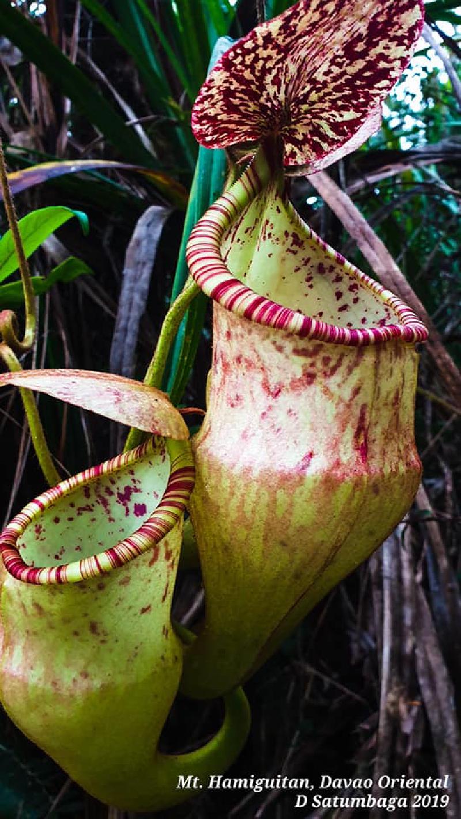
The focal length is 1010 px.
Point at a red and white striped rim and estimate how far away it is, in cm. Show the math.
Location: (269, 308)
Opposite edges: (192, 232), (425, 340)
Span in the image = √((425 − 192)² + (340 − 232)²) = 257 px
Actual span ≈ 7.8 cm
Depth = focal length × actual span ÷ span in the image = 1010 × 7.8 ÷ 257 = 30.7 cm
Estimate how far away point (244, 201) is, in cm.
34.2
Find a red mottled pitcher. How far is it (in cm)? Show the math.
Location: (292, 423)
Opposite edges: (239, 681), (264, 157)
Span in the image = √((264 − 239)² + (681 − 157)²) = 525 px
Actual span ≈ 16.0 cm
Depth = focal length × actual span ÷ span in the image = 1010 × 16.0 ÷ 525 = 30.8 cm
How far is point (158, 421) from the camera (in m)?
0.306
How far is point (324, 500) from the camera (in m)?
0.297
